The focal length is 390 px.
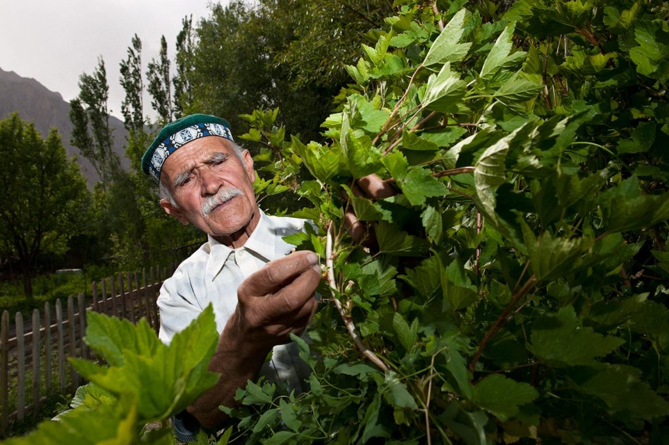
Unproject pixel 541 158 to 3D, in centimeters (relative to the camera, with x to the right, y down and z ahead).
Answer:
(27, -8, 51)

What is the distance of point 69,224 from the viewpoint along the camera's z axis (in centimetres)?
2002

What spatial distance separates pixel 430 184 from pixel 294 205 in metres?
11.2

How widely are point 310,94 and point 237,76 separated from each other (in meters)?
3.79

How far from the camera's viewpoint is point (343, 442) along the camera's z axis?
544mm

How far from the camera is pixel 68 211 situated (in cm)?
1914

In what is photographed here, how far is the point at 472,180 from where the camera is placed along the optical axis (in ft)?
1.78

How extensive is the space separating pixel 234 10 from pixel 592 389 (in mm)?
22147

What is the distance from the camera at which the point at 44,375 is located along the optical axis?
692 cm

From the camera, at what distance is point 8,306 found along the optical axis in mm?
15617

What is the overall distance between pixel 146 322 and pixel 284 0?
1395 cm

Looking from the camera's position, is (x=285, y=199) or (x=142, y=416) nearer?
(x=142, y=416)

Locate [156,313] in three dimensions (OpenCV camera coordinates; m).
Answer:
(-4.54, 2.32, 9.98)

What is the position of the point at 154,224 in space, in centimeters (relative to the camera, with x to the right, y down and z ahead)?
(-858, 11, 1867)

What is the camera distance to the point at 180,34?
3100 centimetres

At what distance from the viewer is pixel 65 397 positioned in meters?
6.74

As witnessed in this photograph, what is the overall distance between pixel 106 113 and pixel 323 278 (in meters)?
44.0

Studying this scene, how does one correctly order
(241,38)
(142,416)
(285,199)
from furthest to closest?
(241,38) > (285,199) > (142,416)

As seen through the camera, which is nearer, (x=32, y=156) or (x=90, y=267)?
(x=32, y=156)

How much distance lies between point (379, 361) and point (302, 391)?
1330 mm

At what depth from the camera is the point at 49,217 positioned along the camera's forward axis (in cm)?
1725

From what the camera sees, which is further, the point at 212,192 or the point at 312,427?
the point at 212,192

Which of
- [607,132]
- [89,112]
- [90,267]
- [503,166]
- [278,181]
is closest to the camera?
[503,166]
